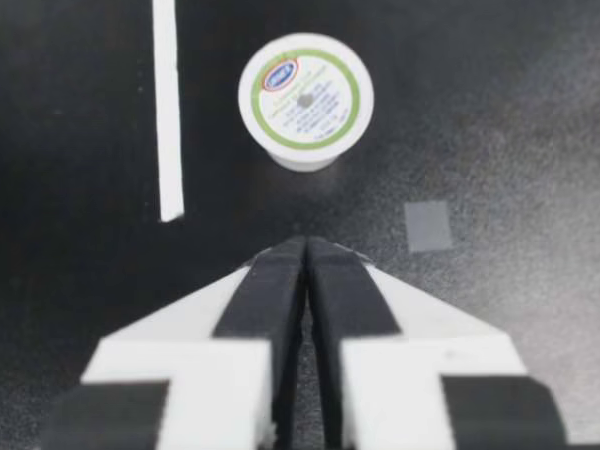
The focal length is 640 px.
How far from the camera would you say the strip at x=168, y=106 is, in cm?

approx. 26.4cm

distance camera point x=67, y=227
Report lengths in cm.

approx. 25.5cm

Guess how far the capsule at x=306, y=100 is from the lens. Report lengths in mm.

approx. 238mm

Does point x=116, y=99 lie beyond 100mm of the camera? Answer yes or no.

yes

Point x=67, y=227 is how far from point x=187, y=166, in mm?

approx. 53mm

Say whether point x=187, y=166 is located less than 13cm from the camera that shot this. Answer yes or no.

no

